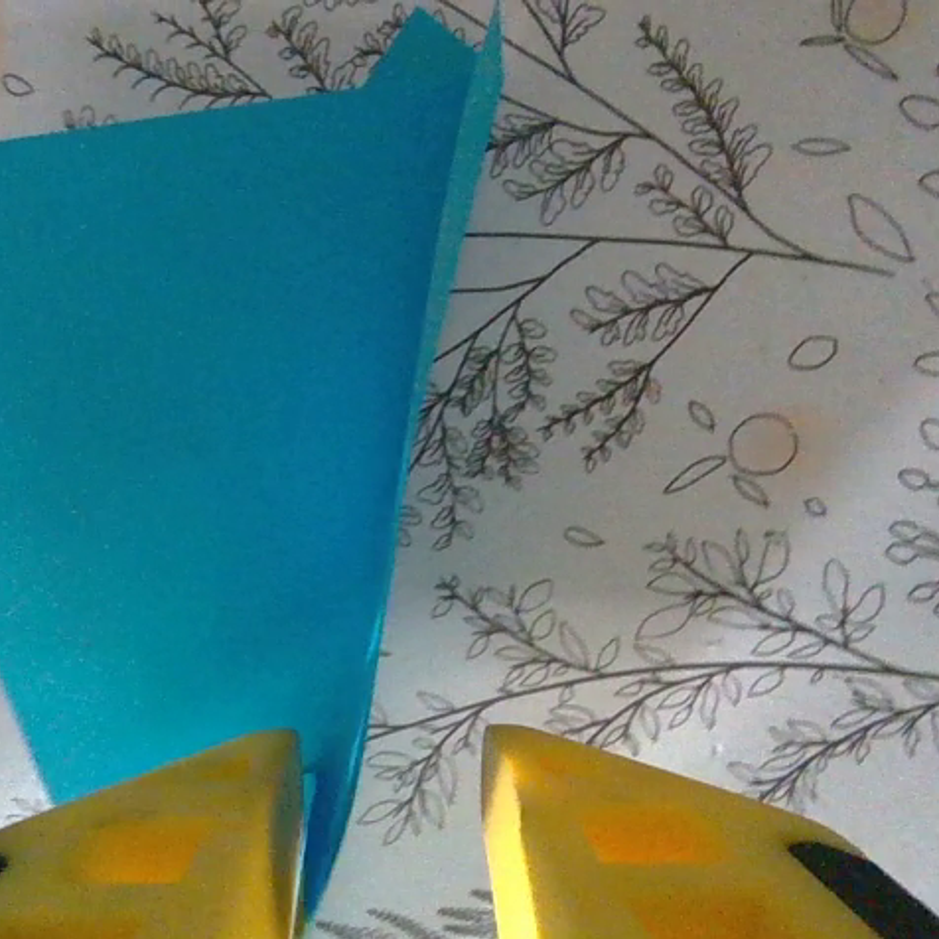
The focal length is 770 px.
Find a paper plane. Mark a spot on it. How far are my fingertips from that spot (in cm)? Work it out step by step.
Where the fingertips would meet: pixel (394, 766), depth ≈ 9.3 cm
Paper plane: pixel (162, 434), depth ≈ 11.1 cm
Ahead = object depth - fingertip depth = 11.1 - 9.3 = 1.8 cm
Right of the fingertips ≈ -3.3 cm
Down from the fingertips ≈ -4.1 cm
Straight-line distance = sqrt(ahead^2 + right^2 + down^2) = sqrt(1.8^2 + (-3.3)^2 + (-4.1)^2) = 5.6 cm
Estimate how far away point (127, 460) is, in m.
0.112
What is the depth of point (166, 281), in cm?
10.5
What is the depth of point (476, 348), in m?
0.110
